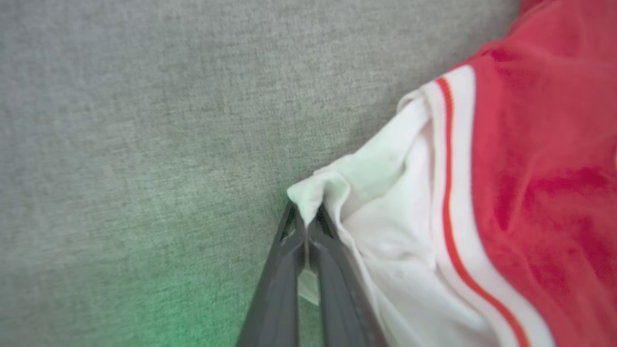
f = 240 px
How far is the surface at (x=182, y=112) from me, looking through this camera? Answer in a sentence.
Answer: Seen from the camera, the surface at (x=182, y=112) lies at a depth of 0.081 m.
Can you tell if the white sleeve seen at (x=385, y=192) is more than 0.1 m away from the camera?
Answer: nope
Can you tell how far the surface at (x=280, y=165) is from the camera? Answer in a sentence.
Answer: Relative to the camera, the surface at (x=280, y=165) sits at a depth of 0.083 m.
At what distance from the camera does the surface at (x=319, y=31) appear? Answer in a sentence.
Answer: The surface at (x=319, y=31) is at a depth of 0.085 m.
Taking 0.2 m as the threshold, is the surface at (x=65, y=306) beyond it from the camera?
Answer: nope
